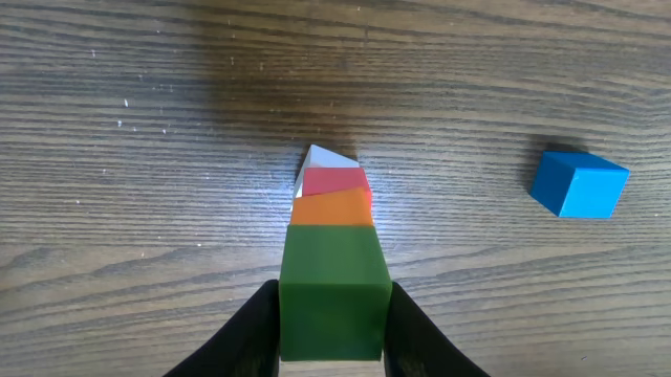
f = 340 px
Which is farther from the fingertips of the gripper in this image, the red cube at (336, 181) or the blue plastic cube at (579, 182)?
blue plastic cube
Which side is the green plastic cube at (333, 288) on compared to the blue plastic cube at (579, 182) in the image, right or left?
left
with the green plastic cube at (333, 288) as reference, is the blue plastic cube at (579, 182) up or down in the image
up
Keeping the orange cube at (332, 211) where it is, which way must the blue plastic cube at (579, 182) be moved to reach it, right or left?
left
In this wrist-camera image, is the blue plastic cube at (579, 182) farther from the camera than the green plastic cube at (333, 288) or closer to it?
farther
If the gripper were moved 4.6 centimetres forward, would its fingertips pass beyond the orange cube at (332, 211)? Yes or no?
yes
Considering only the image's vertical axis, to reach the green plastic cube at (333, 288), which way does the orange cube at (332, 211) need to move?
down
